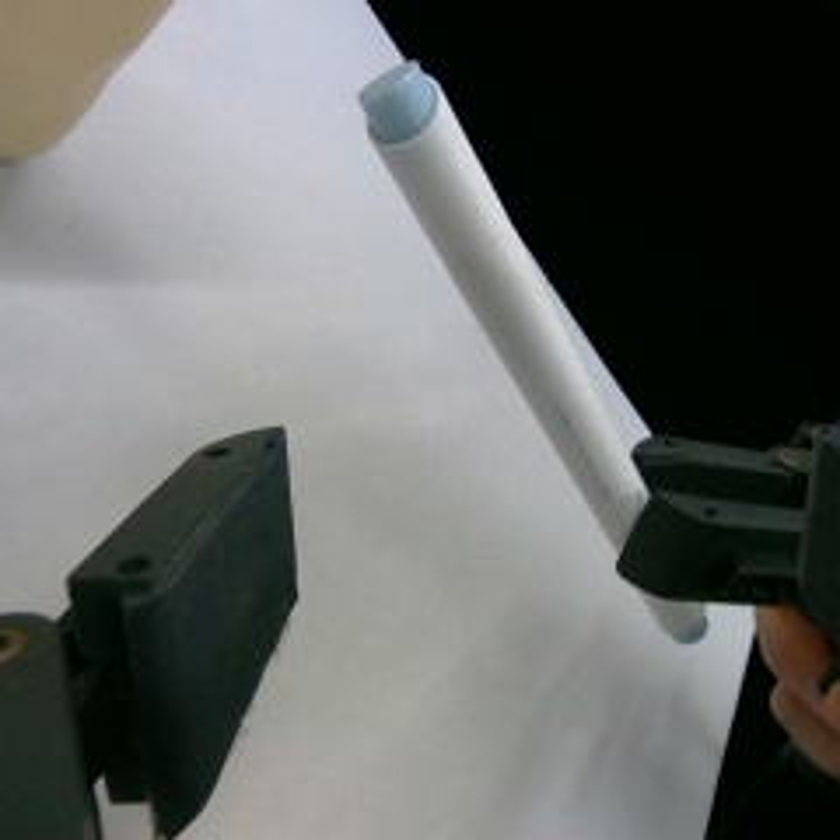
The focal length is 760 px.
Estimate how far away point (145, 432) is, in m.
0.180
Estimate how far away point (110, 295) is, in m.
0.194
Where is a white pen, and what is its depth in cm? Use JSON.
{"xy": [481, 260], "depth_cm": 14.0}
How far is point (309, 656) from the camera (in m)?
0.183
